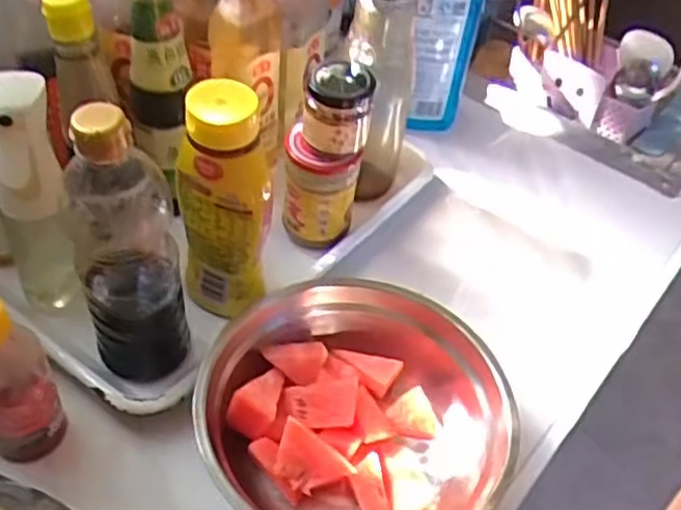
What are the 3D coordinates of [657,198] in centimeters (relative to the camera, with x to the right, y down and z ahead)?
(34.7, -6.2, 81.6)

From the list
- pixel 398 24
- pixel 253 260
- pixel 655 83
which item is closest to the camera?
pixel 253 260

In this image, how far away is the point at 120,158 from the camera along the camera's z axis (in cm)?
47.7

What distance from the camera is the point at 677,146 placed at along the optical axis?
34.36 inches

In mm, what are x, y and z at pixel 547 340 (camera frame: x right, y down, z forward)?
(206, 85, 739)

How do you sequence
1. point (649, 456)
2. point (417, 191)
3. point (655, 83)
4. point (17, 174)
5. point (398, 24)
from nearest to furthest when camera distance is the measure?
1. point (17, 174)
2. point (398, 24)
3. point (417, 191)
4. point (655, 83)
5. point (649, 456)

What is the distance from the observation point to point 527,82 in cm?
91.6

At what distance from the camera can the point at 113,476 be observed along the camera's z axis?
1.849ft

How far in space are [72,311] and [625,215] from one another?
57.0 centimetres

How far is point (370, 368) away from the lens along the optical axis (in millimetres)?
608

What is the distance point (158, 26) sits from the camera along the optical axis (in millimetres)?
607

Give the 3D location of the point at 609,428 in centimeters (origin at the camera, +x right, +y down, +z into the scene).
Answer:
(50.0, 32.3, 138.3)

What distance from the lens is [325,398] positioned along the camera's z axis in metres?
0.560

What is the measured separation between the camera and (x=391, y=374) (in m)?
0.608

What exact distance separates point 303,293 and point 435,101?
12.90 inches

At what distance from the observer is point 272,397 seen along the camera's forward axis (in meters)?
0.561

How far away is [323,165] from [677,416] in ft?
3.539

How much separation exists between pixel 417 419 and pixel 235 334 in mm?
163

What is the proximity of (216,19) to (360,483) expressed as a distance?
424mm

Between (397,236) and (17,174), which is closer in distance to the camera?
(17,174)

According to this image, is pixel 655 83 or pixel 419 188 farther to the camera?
pixel 655 83

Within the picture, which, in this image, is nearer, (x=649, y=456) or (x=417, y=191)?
(x=417, y=191)

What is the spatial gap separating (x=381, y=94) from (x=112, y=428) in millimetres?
392
